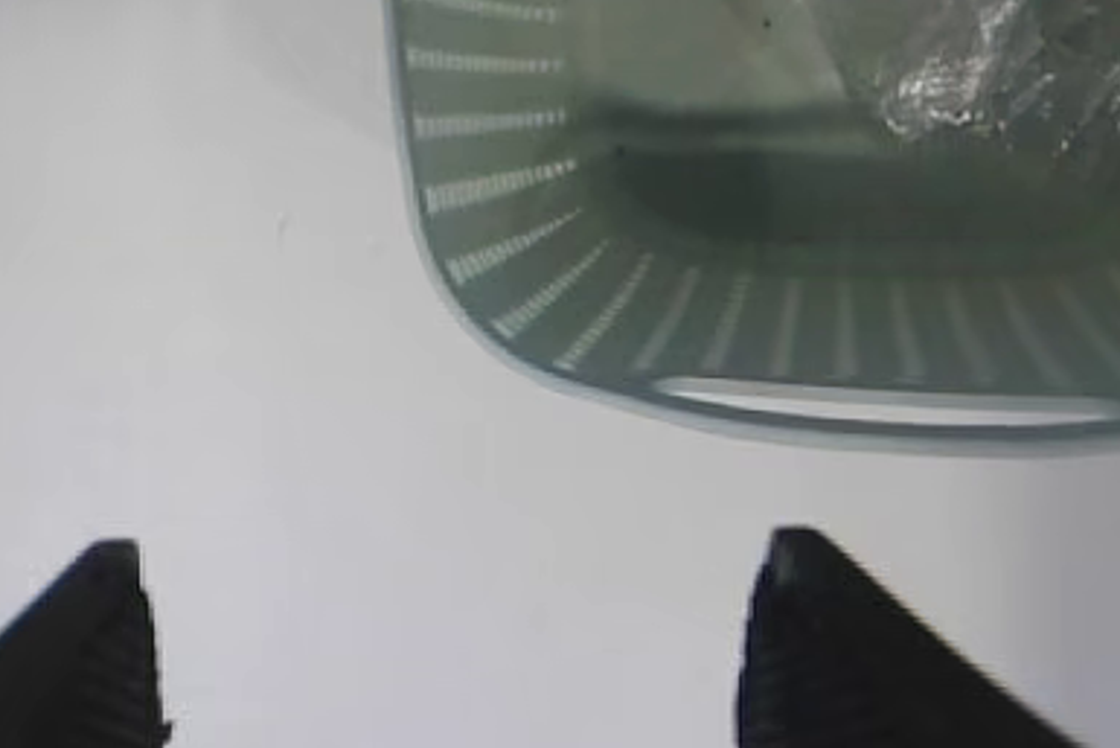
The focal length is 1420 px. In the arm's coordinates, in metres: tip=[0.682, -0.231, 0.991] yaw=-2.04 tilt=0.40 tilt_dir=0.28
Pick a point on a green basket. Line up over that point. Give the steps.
Green basket: at (760, 263)
Spot straight below the gripper: (629, 327)
Gap right in the picture ≈ 0.018 m
Gap up in the picture ≈ 0.004 m
Picture right, in the arm's axes = (cos(yaw), sin(yaw)) = (cos(-2.04), sin(-2.04)) = (-0.452, -0.892)
Picture up, in the arm's axes = (-sin(yaw), cos(yaw)) = (0.892, -0.452)
Move = gap right · picture right + gap up · picture up = 0.018 · (-0.452, -0.892) + 0.004 · (0.892, -0.452) = (-0.005, -0.018) m
New position = tip + move = (0.682, -0.231) + (-0.005, -0.018) = (0.677, -0.249) m
Distance to move = √((-0.005)² + (-0.018)²) = 0.019 m
Lined up already (within 0.02 m)? 0.019 < 0.02, so yes
